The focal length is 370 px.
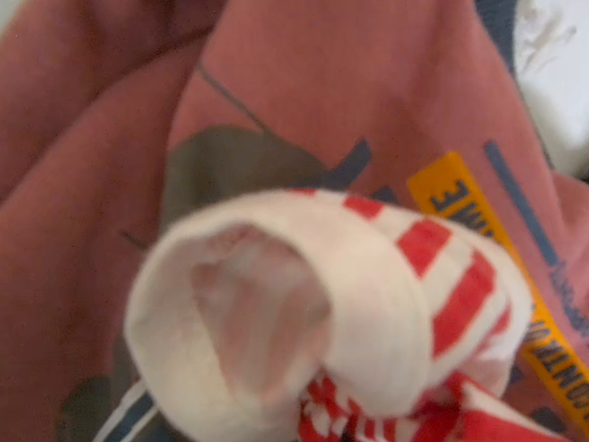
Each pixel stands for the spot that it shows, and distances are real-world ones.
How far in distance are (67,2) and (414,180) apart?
0.245ft

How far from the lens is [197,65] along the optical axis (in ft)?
0.238

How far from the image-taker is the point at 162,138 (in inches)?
3.16

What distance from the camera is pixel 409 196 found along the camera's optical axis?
0.084m

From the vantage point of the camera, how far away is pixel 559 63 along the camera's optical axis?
96 mm

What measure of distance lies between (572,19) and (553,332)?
7.8 cm

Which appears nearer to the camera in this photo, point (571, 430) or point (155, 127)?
point (155, 127)

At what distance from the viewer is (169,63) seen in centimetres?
7.9

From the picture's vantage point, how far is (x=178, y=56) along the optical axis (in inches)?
3.13

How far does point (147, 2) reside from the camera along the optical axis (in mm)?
75

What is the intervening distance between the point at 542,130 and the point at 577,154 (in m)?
0.015

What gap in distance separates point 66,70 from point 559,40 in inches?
4.59

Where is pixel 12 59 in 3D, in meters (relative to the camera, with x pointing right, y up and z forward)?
(-0.050, 0.027, 0.071)

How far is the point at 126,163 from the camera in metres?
0.079

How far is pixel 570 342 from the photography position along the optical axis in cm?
9.4

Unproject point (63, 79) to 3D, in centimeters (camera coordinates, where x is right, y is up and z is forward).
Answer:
(-4.4, 2.5, 7.5)

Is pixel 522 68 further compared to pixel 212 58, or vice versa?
pixel 522 68

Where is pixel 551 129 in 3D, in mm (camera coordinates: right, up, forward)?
(72, 24, 99)

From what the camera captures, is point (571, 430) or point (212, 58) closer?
point (212, 58)

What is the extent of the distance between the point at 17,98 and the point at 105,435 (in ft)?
0.236
